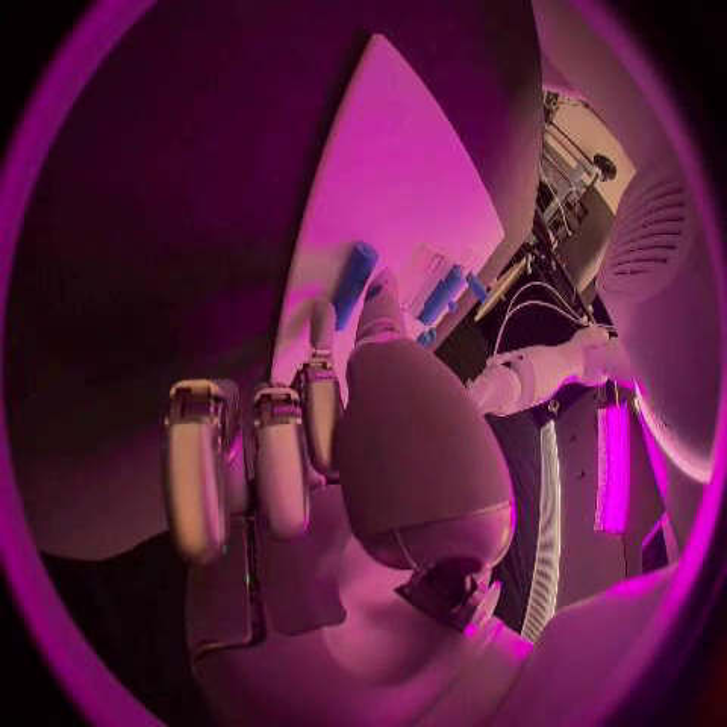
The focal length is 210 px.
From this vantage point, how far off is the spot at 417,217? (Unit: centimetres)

12.5 cm

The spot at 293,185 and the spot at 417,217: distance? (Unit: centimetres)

9.1 cm

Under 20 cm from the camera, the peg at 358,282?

yes

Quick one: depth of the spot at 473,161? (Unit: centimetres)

11.3 cm

